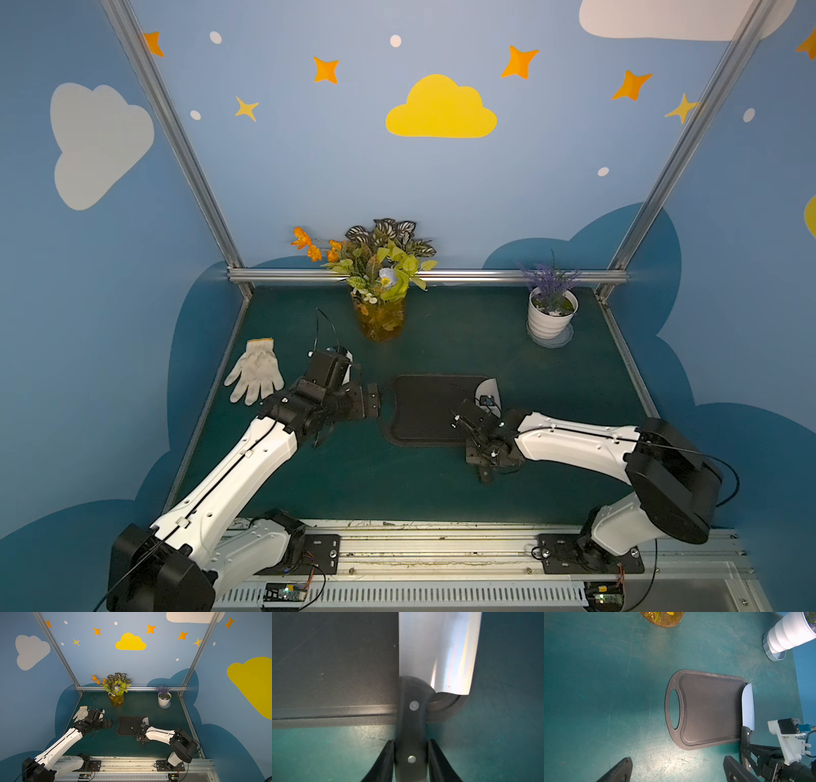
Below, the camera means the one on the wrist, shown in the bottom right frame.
Operator: How far does the knife at (748, 707) sit from the gripper fingertips?
Robot: 329mm
